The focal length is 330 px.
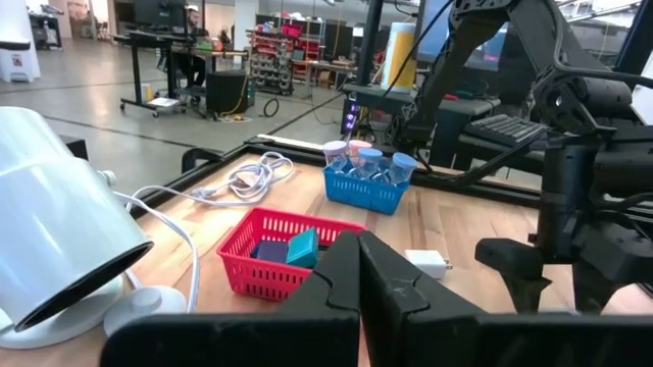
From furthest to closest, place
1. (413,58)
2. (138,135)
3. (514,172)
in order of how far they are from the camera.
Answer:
(138,135) > (413,58) > (514,172)

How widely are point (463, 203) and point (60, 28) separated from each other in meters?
6.268

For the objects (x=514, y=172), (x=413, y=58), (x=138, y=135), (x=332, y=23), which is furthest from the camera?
(x=332, y=23)

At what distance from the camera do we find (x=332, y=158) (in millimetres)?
597

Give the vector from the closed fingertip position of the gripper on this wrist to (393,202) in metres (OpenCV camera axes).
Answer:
(0.101, 0.008, 0.469)

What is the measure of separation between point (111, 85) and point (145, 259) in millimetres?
5643

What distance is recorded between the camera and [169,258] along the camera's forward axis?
0.405 meters

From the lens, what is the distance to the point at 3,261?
224mm

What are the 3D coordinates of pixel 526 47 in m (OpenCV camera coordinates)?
(0.236, -0.167, 0.392)

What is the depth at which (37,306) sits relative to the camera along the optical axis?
0.226m

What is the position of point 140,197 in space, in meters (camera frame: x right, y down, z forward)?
(-0.284, 0.016, 0.492)

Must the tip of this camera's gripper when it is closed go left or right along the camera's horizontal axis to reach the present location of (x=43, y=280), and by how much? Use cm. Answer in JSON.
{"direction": "left", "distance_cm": 20.9}

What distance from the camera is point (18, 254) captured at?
22.7cm

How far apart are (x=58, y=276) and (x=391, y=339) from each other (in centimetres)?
26.2

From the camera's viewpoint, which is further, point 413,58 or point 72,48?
point 72,48

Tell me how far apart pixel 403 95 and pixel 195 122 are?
3.463 m

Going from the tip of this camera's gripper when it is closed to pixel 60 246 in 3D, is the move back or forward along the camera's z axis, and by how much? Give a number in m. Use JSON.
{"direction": "forward", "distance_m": 0.126}

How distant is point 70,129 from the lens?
3.182 m

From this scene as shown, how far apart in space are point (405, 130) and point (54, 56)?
6.411m

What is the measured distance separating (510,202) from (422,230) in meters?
0.292

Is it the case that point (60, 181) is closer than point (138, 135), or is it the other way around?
point (60, 181)

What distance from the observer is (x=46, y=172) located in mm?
246

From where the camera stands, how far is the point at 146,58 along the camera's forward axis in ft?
15.615

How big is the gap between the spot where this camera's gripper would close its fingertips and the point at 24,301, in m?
0.256

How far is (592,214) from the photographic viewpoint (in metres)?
0.328

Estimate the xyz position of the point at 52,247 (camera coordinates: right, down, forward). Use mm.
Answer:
(-198, 43, 233)

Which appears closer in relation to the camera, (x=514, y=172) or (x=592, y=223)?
(x=592, y=223)
